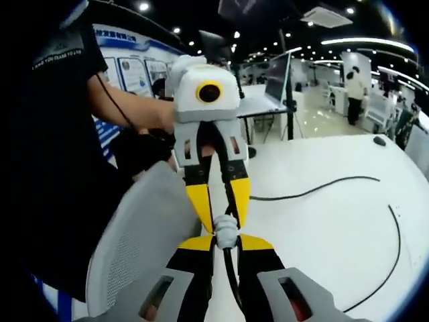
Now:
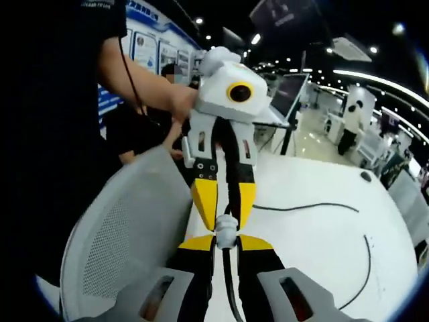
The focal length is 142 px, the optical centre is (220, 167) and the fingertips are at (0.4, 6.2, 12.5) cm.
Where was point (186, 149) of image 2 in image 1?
[175, 160]
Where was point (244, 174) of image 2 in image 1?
[235, 171]
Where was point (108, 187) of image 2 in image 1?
[119, 208]
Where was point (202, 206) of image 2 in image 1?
[197, 210]
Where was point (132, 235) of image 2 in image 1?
[148, 246]
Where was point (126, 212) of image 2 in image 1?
[139, 227]
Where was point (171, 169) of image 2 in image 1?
[175, 180]
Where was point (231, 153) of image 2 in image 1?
[221, 152]
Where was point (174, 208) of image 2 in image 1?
[188, 215]
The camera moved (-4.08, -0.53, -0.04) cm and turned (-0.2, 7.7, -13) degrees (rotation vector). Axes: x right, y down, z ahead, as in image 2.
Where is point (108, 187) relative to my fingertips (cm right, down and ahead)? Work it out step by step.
Same point in image 1: (119, 208)
Lens distortion: too large to triangulate
Depth by eye ≈ 17.7 cm
Right of the camera ≈ -18.4 cm
Down from the camera ≈ 3.3 cm
Offset = (right, down, depth) - fingertips = (-18.4, 3.3, 17.7) - (0.4, 6.2, 12.5) = (-18.8, -2.9, 5.2) cm
Between the fingers? no
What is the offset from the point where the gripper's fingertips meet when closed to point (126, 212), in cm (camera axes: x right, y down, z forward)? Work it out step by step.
Same point in image 1: (139, 227)
Lens distortion: too large to triangulate
Depth by eye ≈ 20.0 cm
Right of the camera ≈ -16.5 cm
Down from the camera ≈ 8.1 cm
Offset = (right, down, depth) - fingertips = (-16.5, 8.1, 20.0) - (0.4, 6.2, 12.5) = (-16.9, 1.9, 7.5) cm
Between the fingers? no
